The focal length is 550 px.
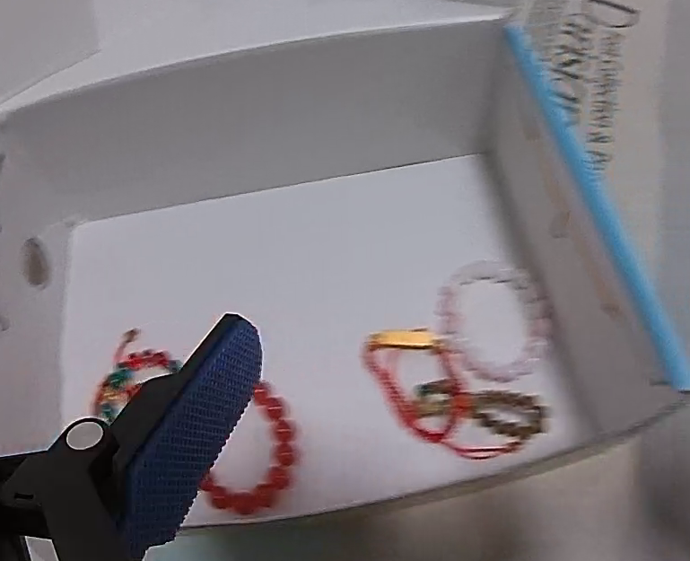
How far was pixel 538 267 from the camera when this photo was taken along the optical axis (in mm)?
322

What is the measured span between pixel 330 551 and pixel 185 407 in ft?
0.732

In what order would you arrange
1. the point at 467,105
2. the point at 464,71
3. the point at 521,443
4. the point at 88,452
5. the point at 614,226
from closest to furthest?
the point at 88,452 → the point at 614,226 → the point at 521,443 → the point at 464,71 → the point at 467,105

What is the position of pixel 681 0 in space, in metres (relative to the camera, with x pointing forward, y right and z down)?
(0.441, 0.343, -0.286)

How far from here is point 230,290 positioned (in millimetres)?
351

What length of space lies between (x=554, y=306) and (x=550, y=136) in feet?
0.344

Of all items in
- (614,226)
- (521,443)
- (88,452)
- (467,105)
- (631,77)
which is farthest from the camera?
(631,77)

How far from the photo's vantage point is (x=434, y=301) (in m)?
0.331

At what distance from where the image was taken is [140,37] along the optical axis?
47.4cm

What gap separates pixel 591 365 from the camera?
0.270 meters

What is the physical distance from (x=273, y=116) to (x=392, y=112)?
0.075 metres

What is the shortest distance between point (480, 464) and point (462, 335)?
0.252 ft

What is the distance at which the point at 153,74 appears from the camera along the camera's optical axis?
0.939 ft

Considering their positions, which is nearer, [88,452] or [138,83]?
[88,452]

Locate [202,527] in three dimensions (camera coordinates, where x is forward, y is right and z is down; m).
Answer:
(0.277, -0.084, 0.137)

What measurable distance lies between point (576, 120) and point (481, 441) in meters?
0.254

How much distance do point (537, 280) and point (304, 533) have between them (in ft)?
0.665

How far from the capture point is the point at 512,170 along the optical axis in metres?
0.332

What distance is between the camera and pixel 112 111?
0.304 meters

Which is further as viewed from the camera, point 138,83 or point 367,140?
point 367,140

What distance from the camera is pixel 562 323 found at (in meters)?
0.301

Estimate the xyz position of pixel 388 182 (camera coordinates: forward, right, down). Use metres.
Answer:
(0.374, 0.029, -0.067)
